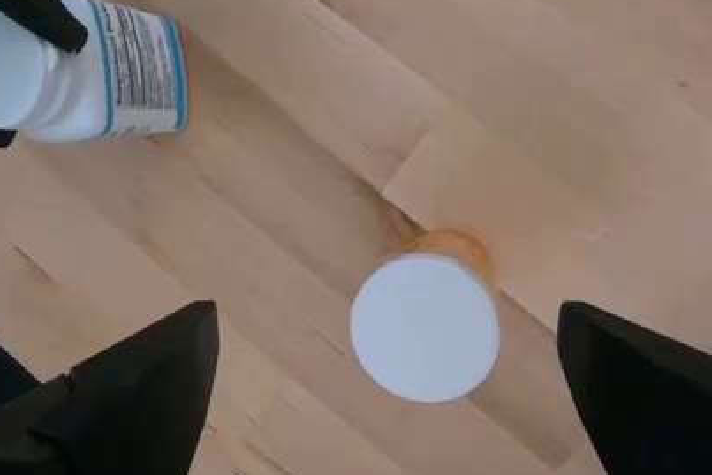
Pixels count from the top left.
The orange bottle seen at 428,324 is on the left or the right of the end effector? right
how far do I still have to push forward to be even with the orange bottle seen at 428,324 roughly 5.2 centimetres
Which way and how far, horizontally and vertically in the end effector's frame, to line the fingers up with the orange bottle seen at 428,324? 1.5 centimetres to the right, 3.1 centimetres down
